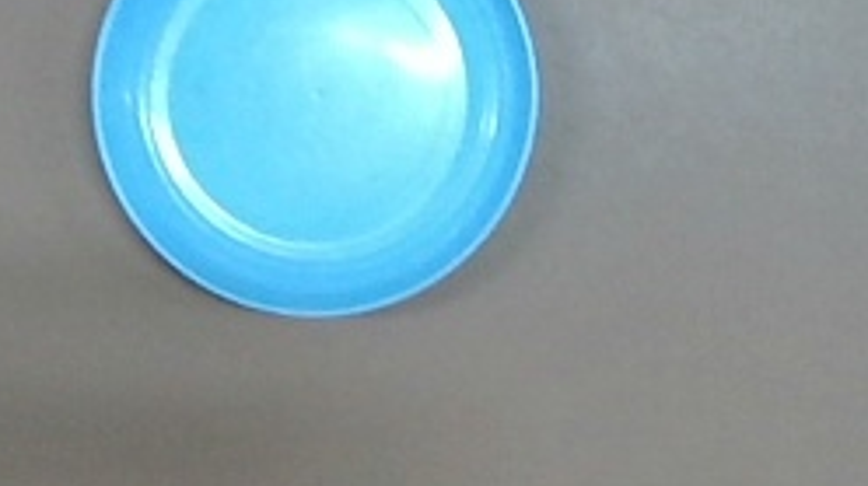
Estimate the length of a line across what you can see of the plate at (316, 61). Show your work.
True size ≈ 19.9 cm
Edge pixels: (92, 96), (537, 96)
Size in pixels = 537 − 92 = 445 px
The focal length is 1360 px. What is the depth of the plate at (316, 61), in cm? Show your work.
Depth = focal length × true size / size in pixels = 1360 × 19.9 / 445 = 60.8 cm
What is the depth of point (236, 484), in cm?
62.5
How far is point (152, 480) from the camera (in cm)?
62.5
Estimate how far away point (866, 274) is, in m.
0.630
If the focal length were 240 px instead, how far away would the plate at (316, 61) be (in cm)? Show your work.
Depth = focal length × true size / size in pixels = 240 × 19.9 / 445 = 10.7 cm
